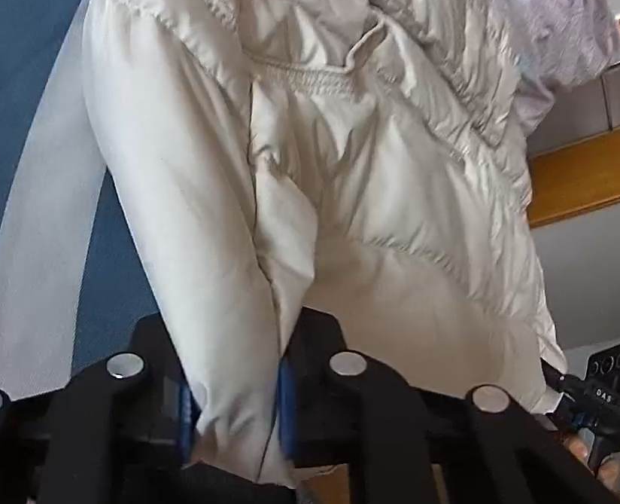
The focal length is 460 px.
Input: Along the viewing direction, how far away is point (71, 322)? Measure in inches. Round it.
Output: 5in
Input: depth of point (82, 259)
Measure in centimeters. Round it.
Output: 12cm
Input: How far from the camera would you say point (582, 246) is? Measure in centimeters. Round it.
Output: 194cm
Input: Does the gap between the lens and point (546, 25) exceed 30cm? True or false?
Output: True
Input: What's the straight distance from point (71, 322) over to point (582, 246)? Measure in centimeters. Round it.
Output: 228cm
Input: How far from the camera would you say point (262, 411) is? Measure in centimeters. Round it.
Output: 9cm
